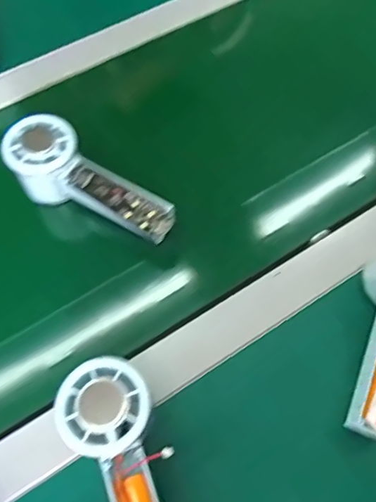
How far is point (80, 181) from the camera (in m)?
0.397
